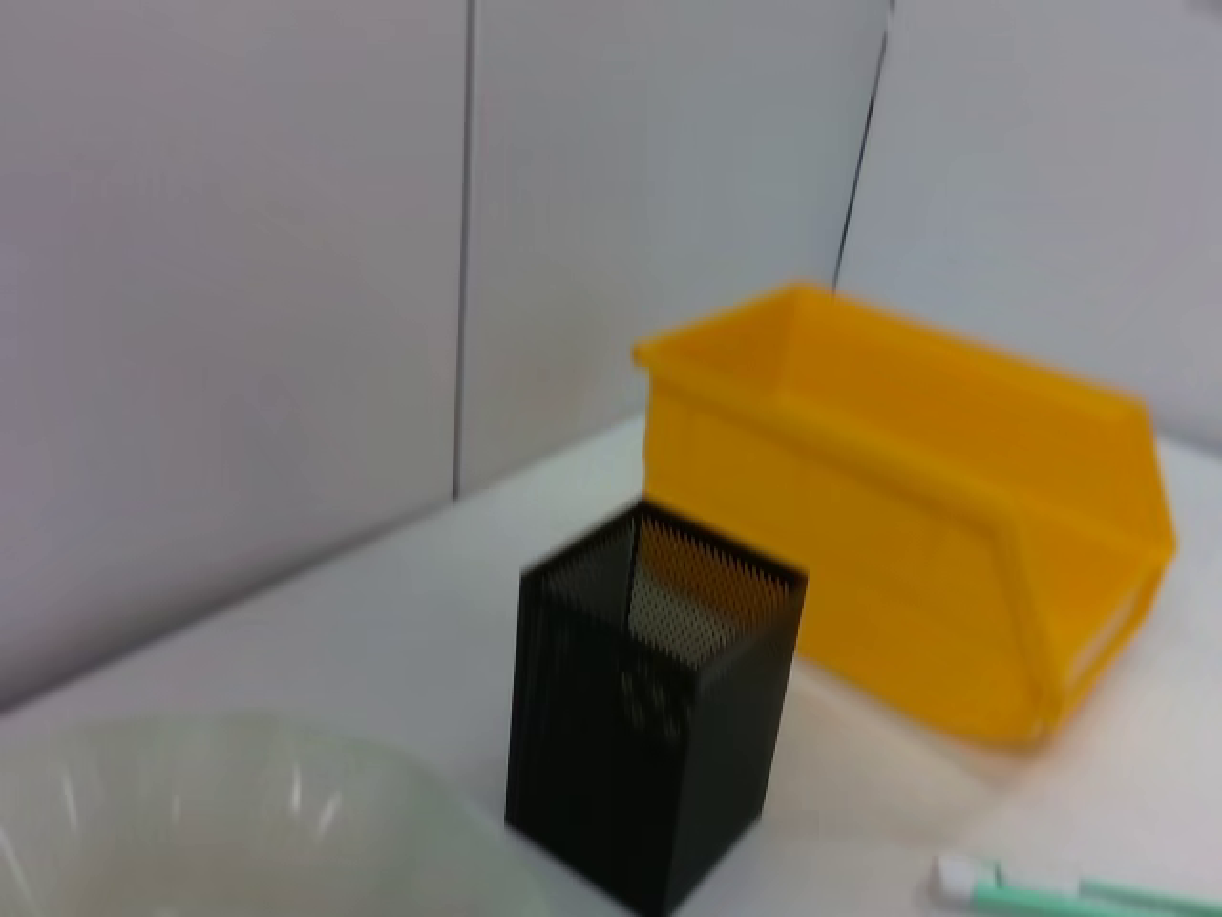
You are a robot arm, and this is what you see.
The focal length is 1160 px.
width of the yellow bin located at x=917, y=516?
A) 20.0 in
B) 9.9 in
B

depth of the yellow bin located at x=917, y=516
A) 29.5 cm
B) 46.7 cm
B

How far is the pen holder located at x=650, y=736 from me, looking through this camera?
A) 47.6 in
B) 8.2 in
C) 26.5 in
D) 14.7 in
D

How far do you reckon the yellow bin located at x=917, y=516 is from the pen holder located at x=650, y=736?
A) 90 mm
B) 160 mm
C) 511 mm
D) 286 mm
B

